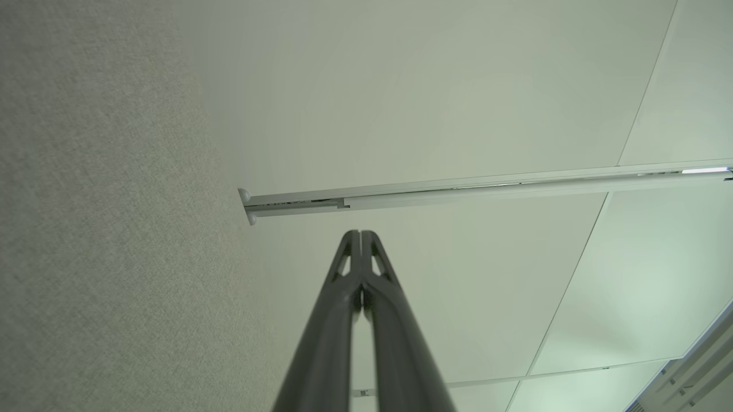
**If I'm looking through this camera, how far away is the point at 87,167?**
15.8 cm

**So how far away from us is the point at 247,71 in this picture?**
61.5 cm

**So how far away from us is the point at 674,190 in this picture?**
80.4 cm

